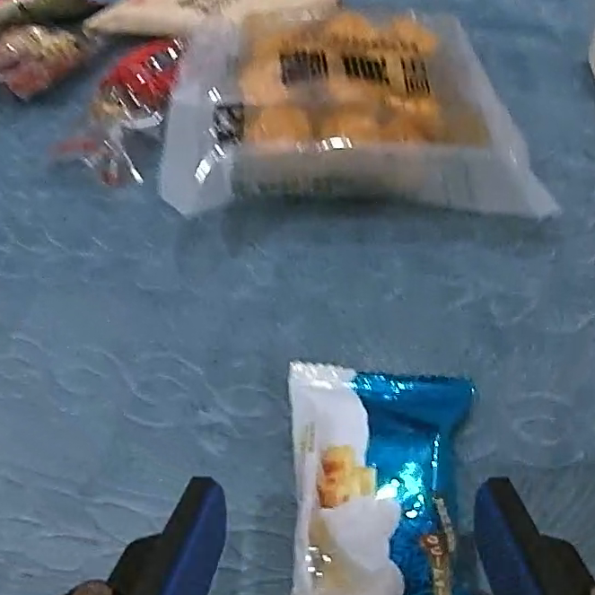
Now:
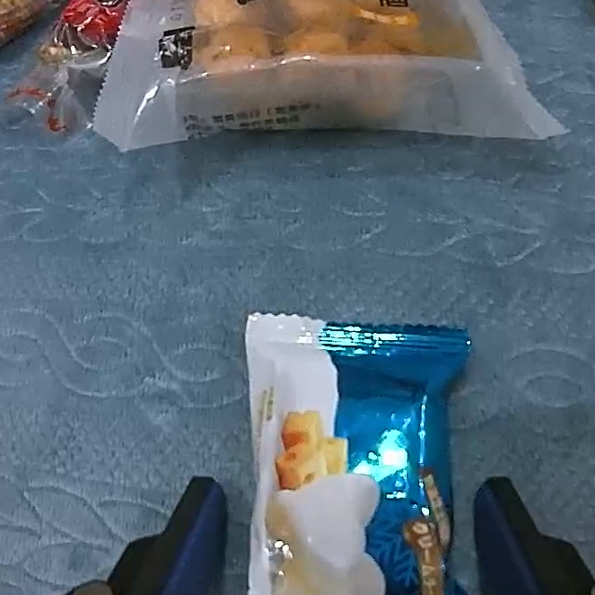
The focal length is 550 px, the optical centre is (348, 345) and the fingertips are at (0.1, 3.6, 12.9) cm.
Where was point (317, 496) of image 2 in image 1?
[350, 513]
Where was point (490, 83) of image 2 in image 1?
[498, 166]
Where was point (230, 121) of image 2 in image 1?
[272, 189]
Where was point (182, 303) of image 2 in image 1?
[232, 349]
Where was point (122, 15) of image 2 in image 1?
[173, 81]
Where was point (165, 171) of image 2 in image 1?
[212, 229]
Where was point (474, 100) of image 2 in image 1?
[484, 179]
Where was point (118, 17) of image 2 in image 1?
[169, 82]
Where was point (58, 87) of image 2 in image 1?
[111, 142]
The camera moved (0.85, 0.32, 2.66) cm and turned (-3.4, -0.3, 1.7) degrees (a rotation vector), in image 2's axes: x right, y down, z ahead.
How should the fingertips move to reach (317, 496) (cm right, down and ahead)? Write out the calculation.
Same point in image 1: (350, 513)
Lens distortion: small
With the camera's turn undone = (350, 513) rotated by (3.4, 0.3, -1.7) degrees = (357, 478)
Shift in x = 357 - 317 = 40 px
Pixels from centre = 357 - 348 = 9 px
Depth = (focal length * move right - pixels from centre * move ahead) / shift = (550 * 0.85 - 9 * 2.66) / 40 = (467.5 - 23.94) / 40 = 443.56 / 40 = 11.1 cm
Right of the camera = (x - centre x) * depth / focal length = (317 - 348) * 11.1 / 550 = -0.6 cm
Down from the camera = (y - centre y) * depth / focal length = (496 - 345) * 11.1 / 550 = 3.0 cm
Offset = (right, down, depth) - fingertips = (-0.6, 3.0, 11.1) - (0.1, 3.6, 12.9) = (-0.7, -0.6, -1.8) cm
Between the fingers? yes
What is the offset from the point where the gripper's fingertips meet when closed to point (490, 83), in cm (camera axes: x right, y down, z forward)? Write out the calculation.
Same point in image 1: (498, 166)
Lens distortion: too large to triangulate
Estimated depth ~ 13.6 cm
Right of the camera ~ 3.9 cm
Down from the camera ~ -7.2 cm
Offset = (right, down, depth) - fingertips = (3.9, -7.2, 13.6) - (0.1, 3.6, 12.9) = (3.8, -10.8, 0.7) cm
Between the fingers? no
